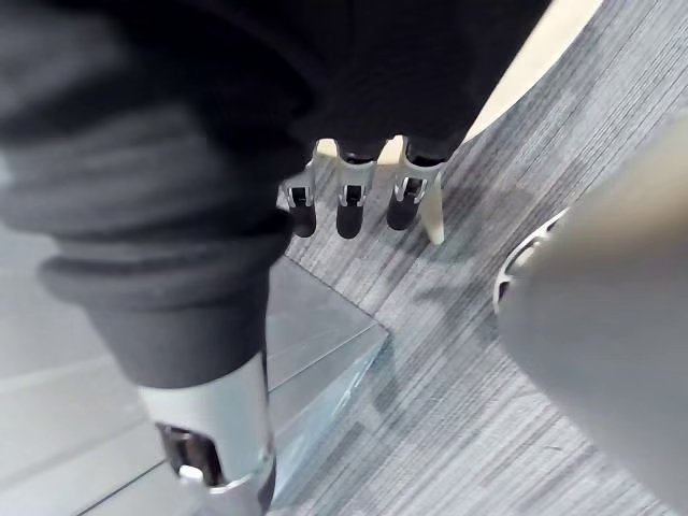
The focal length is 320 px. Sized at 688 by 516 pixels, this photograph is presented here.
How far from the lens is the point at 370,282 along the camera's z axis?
2.124 ft

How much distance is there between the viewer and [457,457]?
0.618 metres

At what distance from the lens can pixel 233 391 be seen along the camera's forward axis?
6.6cm

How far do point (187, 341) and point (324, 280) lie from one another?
624 millimetres

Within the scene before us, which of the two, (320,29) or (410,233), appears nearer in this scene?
(320,29)

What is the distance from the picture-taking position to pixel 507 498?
595mm

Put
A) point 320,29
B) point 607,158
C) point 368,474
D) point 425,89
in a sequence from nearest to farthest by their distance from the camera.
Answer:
point 320,29, point 425,89, point 607,158, point 368,474

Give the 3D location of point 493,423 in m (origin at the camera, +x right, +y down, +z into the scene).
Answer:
(0.288, 0.280, 0.591)

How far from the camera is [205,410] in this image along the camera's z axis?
64mm

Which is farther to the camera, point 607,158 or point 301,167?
point 607,158

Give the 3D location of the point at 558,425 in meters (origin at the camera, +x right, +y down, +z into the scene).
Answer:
(0.384, 0.268, 0.557)

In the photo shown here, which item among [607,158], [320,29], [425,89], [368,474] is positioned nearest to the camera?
[320,29]

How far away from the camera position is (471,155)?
0.563m

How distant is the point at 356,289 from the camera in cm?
65.9

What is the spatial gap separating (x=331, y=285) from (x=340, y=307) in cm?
8.5

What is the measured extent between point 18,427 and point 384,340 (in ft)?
1.706

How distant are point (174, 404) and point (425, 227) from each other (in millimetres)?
582

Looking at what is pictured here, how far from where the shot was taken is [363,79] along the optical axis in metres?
0.065

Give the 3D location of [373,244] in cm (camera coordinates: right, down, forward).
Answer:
(7.3, -5.2, 64.0)

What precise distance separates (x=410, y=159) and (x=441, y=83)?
0.069m

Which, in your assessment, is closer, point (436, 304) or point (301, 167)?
point (301, 167)

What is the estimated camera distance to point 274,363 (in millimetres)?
345

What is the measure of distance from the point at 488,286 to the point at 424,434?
318 mm
